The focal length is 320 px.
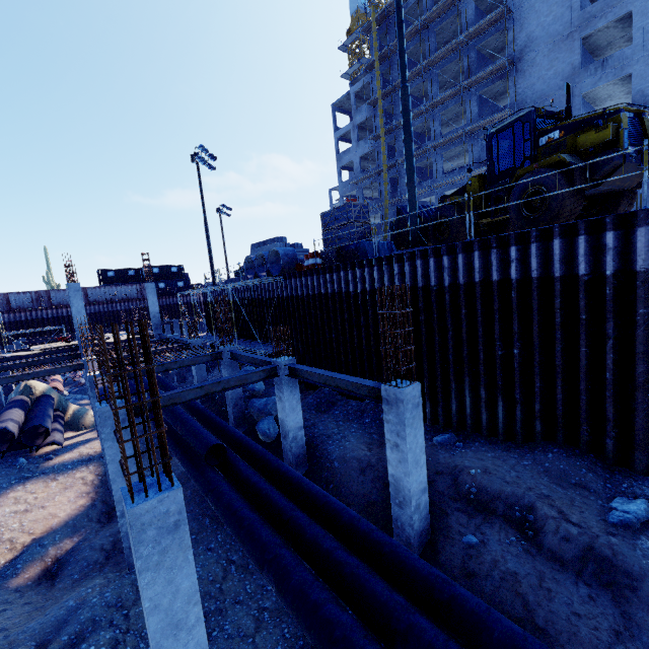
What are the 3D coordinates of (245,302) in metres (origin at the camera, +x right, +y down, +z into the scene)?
(-5.39, -1.49, 22.25)

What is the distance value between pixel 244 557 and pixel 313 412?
21.9ft

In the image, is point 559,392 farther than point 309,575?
Yes

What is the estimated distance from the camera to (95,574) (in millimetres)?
8781

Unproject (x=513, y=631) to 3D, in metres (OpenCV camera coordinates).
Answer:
(2.69, 4.36, 4.61)

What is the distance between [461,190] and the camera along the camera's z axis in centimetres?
1380

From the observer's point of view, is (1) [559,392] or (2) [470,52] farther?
(2) [470,52]

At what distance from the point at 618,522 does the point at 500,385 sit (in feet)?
12.8

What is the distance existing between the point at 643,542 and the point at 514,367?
14.1 feet

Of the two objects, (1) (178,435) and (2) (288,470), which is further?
(1) (178,435)

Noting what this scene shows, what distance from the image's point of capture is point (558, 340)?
27.1 feet

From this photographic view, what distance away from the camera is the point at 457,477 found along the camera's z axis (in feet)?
28.5

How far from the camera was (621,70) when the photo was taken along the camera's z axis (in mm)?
23250

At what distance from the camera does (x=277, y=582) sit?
596cm

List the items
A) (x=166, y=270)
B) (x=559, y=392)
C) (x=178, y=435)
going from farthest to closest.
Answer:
(x=166, y=270) → (x=178, y=435) → (x=559, y=392)

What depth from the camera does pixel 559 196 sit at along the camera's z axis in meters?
9.39

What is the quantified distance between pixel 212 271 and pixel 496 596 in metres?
26.4

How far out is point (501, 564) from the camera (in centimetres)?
648

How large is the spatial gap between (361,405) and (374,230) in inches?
292

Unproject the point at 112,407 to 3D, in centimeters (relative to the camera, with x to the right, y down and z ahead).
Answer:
(-243, 95, 371)

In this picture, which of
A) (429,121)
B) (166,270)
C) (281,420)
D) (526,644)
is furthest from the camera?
(166,270)

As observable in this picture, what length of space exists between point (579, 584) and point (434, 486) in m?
3.36

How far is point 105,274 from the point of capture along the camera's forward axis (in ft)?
167
